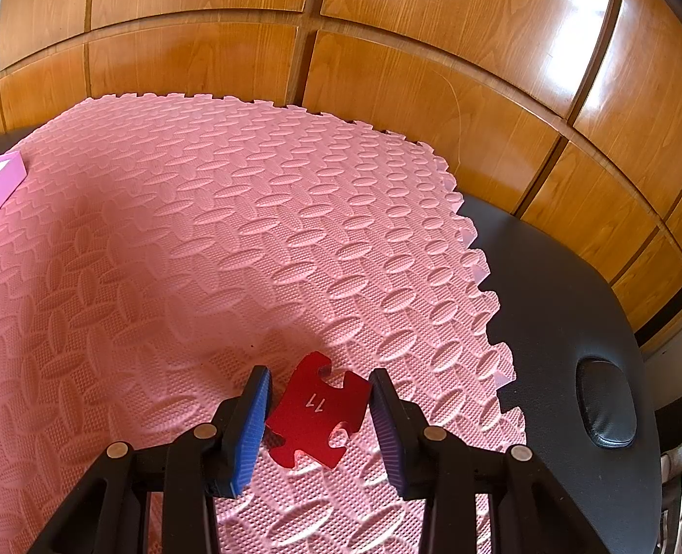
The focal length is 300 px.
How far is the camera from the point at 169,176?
0.643 feet

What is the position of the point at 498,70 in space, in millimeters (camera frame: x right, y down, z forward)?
(209, -270, 280)

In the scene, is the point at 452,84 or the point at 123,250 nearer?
the point at 123,250

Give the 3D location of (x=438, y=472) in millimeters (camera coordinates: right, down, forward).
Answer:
(25, 48, 60)

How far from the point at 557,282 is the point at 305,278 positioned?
279 mm

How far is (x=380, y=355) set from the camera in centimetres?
14.6

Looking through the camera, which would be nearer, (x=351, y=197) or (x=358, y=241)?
(x=358, y=241)

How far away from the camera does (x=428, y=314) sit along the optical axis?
0.173m

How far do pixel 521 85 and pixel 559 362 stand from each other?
0.345 metres

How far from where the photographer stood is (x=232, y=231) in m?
0.175

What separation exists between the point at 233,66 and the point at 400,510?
1.541 ft

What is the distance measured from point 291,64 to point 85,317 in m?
0.365

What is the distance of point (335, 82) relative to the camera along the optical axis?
1.079 feet

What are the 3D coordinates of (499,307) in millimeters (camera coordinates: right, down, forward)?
(120, 21, 202)

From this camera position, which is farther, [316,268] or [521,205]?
[521,205]

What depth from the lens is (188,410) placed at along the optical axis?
0.102m

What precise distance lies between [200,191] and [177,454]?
0.597 feet

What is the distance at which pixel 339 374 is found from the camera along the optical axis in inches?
5.20

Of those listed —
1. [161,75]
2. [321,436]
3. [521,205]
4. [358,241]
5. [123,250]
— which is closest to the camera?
[321,436]

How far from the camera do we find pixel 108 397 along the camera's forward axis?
92 mm

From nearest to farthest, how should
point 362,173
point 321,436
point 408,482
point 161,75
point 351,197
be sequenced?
point 408,482
point 321,436
point 351,197
point 362,173
point 161,75

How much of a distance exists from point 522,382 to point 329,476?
13.7 centimetres

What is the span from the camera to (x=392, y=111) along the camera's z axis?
351 mm
